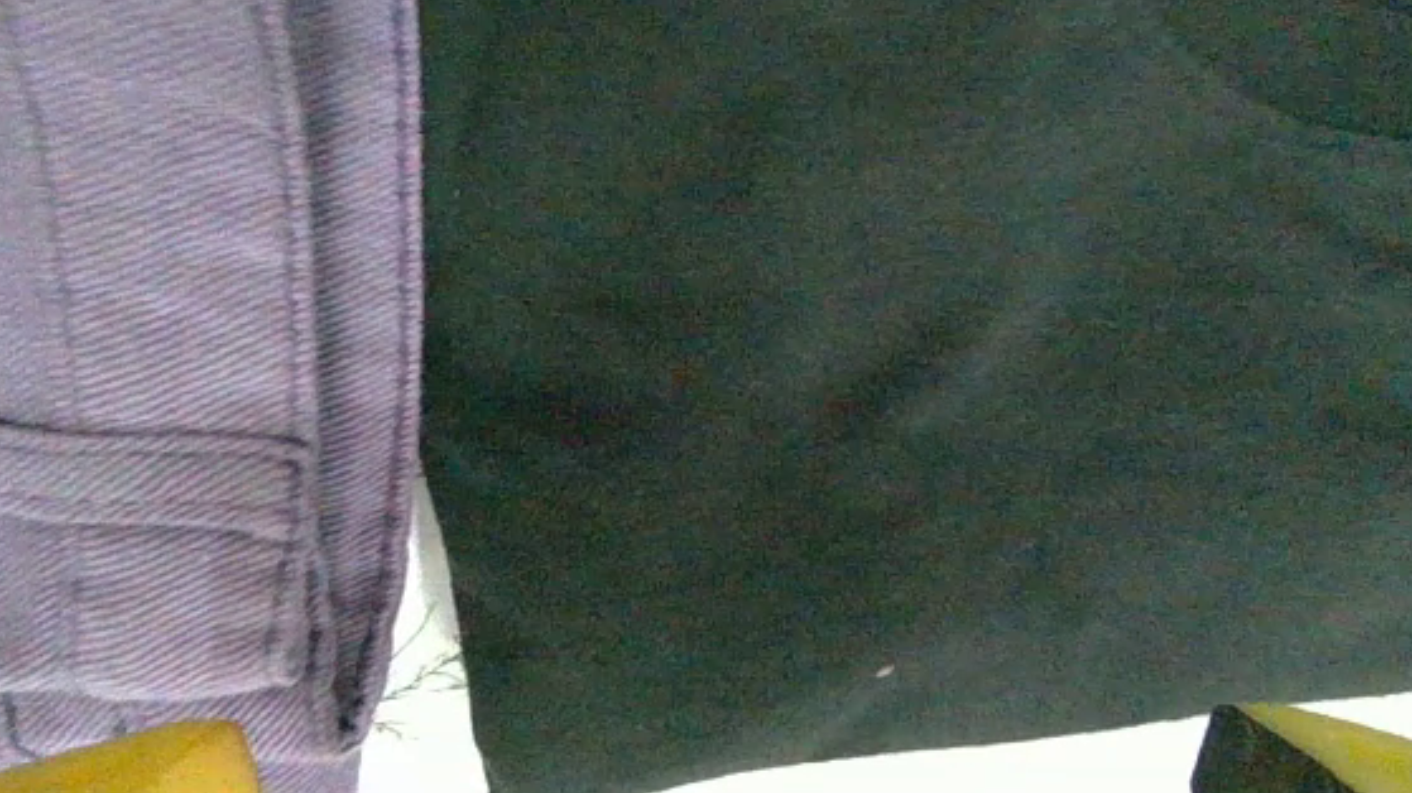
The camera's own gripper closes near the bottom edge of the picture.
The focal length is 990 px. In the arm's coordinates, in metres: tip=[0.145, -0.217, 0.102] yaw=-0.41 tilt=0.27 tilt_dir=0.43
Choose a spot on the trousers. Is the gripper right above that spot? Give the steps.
Trousers: at (122, 299)
Going straight down, the gripper lands at: (638, 487)
Gap right in the image ≈ -0.068 m
Gap up in the image ≈ 0.039 m
Image right, in the arm's axes = (cos(yaw), sin(yaw)) = (cos(-0.41), sin(-0.41)) = (0.917, -0.399)
Image up, in the arm's axes = (-sin(yaw), cos(yaw)) = (0.399, 0.917)
Move = gap right · image right + gap up · image up = -0.068 · (0.917, -0.399) + 0.039 · (0.399, 0.917) = (-0.047, 0.063) m
Target = tip + move = (0.145, -0.217) + (-0.047, 0.063) = (0.098, -0.154) m
Length of the move = √((-0.047)² + 0.063²) = 0.079 m
Lined up (within 0.02 m)? 0.079 ≥ 0.02, so no
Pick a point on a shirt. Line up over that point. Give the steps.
Shirt: at (956, 248)
Going straight down, the gripper lands at: (638, 487)
Gap right in the image ≈ 0.055 m
Gap up in the image ≈ 0.039 m
Image right, in the arm's axes = (cos(yaw), sin(yaw)) = (cos(-0.41), sin(-0.41)) = (0.917, -0.399)
Image up, in the arm's axes = (-sin(yaw), cos(yaw)) = (0.399, 0.917)
Move = gap right · image right + gap up · image up = 0.055 · (0.917, -0.399) + 0.039 · (0.399, 0.917) = (0.066, 0.014) m
Target = tip + move = (0.145, -0.217) + (0.066, 0.014) = (0.211, -0.203) m
Length of the move = √(0.066² + 0.014²) = 0.067 m
Lined up before moving (within 0.02 m)? 0.067 ≥ 0.02, so no
